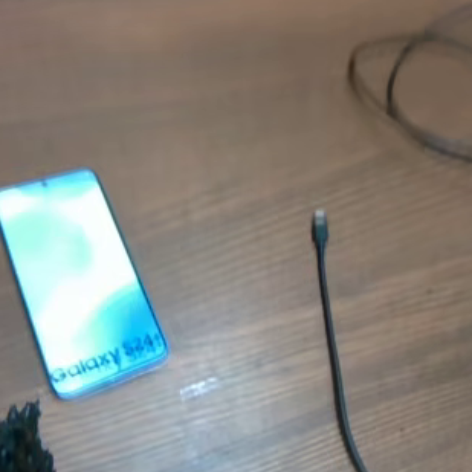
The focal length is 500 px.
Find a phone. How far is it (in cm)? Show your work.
Location: (103, 344)
Edges: (23, 297), (132, 262)
Apparent size = √((132 − 23)² + (297 − 262)²) = 114 px
True size ≈ 7.3 cm
Depth = focal length × true size ÷ apparent size = 500 × 7.3 ÷ 114 = 32.0 cm
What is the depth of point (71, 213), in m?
0.355
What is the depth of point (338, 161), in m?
0.445
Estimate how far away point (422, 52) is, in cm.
54.3
